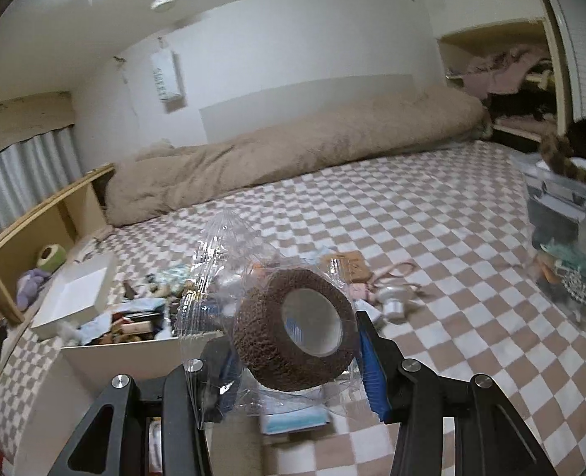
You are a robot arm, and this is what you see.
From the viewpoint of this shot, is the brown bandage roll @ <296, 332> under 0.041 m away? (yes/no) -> no
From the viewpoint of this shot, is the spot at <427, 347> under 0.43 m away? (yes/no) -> yes
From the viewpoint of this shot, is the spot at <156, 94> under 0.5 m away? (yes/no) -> no
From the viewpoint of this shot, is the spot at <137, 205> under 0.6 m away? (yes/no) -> no
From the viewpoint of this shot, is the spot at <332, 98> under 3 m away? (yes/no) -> yes
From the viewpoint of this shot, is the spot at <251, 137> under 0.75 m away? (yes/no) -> no
